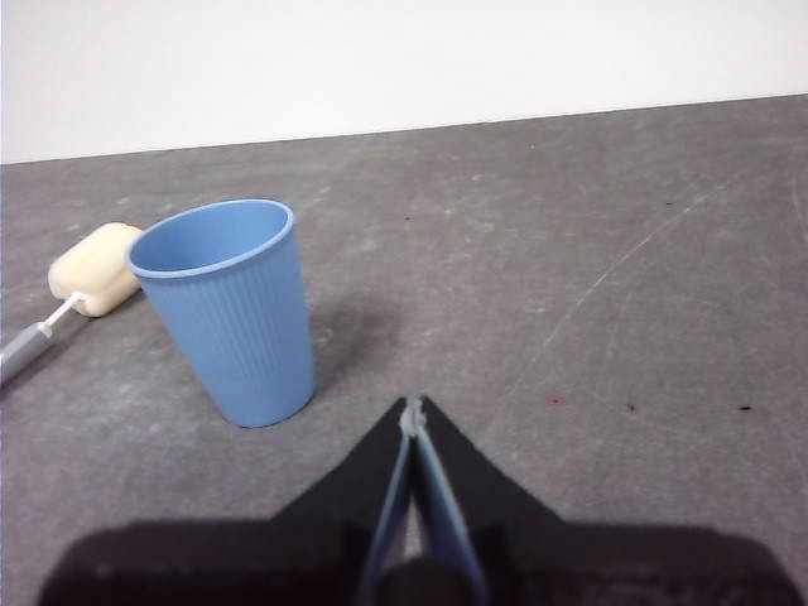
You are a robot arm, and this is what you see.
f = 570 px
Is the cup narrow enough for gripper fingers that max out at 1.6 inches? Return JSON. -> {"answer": false}
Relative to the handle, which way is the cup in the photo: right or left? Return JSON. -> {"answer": "right"}
